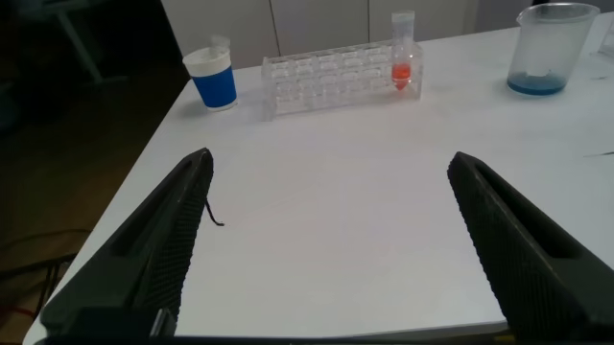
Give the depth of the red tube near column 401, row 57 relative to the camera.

45.2 cm.

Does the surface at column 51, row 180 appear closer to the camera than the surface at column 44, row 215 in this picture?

No.

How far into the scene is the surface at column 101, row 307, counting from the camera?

6.2 cm.

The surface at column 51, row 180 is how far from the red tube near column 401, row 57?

224.5 cm.

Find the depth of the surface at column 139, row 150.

201.5 cm.

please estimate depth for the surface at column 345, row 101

48.8 cm.

